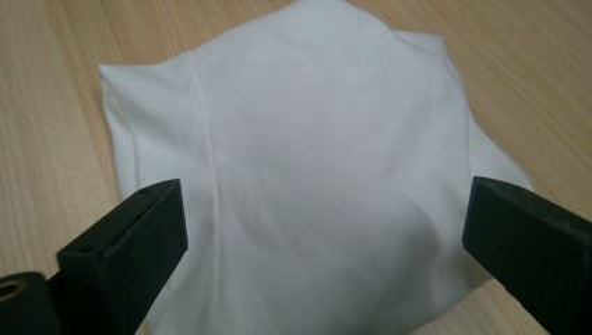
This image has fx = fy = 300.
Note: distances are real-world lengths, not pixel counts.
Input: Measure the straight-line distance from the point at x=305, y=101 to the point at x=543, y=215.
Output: Roughly 7.5 centimeters.
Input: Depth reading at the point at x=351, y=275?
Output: Close to 9.8 centimeters.
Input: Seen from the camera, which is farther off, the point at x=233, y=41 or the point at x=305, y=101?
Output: It would be the point at x=233, y=41.
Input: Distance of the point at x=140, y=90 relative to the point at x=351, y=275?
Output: The distance is about 11.8 centimeters.
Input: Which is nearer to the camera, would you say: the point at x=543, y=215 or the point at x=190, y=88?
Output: The point at x=543, y=215 is closest.
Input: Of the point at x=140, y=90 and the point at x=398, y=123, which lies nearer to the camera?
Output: The point at x=398, y=123 is nearer.
